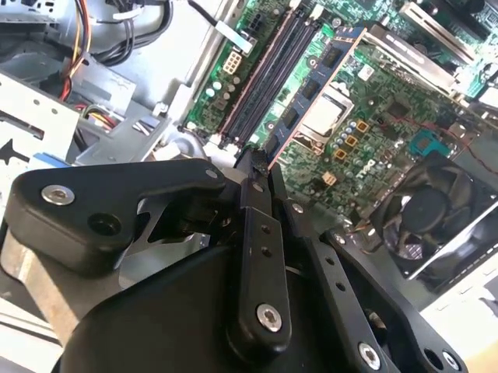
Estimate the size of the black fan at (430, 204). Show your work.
Actual span ≈ 9.0 cm
Edges: (385, 246), (465, 173)
Apparent span = sqrt((465 - 385)^2 + (246 - 173)^2) = 108 px
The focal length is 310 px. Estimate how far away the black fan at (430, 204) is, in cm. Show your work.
Distance from the camera = focal length * actual span / apparent span = 310 * 9.0 / 108 = 25.8 cm
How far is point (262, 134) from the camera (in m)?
0.335
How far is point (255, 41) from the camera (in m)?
0.284
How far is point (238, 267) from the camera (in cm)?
7.6
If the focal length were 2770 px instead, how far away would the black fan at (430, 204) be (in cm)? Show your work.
Distance from the camera = focal length * actual span / apparent span = 2770 * 9.0 / 108 = 230.8 cm
